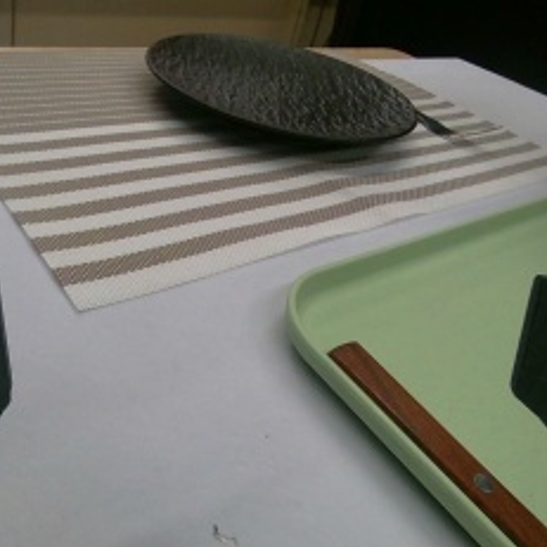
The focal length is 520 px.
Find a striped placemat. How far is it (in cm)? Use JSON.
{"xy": [178, 178], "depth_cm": 28.8}
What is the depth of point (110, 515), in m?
0.14
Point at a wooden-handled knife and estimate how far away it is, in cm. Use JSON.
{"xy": [448, 458], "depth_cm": 15.6}
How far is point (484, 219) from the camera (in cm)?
29.1
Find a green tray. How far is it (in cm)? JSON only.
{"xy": [472, 294], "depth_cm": 24.8}
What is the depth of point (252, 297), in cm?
22.0
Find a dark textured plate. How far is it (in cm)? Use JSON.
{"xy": [278, 88], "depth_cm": 41.8}
